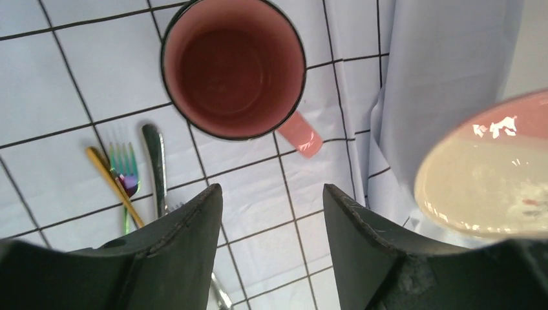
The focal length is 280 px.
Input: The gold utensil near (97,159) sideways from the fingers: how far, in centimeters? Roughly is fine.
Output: left by 17 centimetres
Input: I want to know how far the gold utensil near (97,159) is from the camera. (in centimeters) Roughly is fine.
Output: approximately 26 centimetres
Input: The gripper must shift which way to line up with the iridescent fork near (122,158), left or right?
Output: left
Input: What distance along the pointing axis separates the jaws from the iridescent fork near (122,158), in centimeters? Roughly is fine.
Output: approximately 9 centimetres
